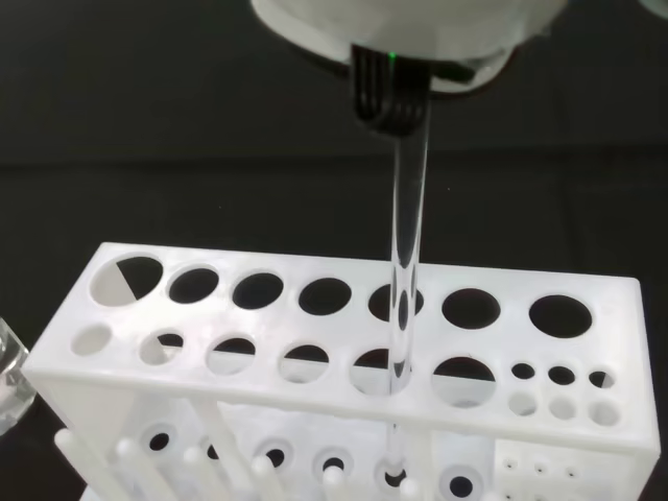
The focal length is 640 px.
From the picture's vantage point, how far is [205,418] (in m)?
0.247

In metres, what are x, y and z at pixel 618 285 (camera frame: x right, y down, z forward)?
(0.106, 0.013, 0.242)

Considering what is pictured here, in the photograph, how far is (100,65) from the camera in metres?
0.612

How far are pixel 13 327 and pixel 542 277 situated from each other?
310mm

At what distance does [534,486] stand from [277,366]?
0.124 m

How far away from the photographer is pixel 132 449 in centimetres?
24.3

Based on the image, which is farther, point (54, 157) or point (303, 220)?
point (54, 157)

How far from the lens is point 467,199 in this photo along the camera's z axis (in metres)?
0.417

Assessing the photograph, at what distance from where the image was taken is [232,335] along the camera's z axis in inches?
9.76

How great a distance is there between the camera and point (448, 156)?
45.1 centimetres

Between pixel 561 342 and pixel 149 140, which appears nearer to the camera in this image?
pixel 561 342

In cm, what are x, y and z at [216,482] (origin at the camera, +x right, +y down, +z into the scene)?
(-4.6, 8.9, 24.6)

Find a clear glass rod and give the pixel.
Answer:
[402,303]

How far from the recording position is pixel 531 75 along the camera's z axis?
1.671ft

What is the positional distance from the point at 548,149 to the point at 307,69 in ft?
0.742

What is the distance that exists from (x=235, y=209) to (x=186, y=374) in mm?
218

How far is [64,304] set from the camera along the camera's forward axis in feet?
0.884

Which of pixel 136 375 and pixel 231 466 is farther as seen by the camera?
pixel 231 466
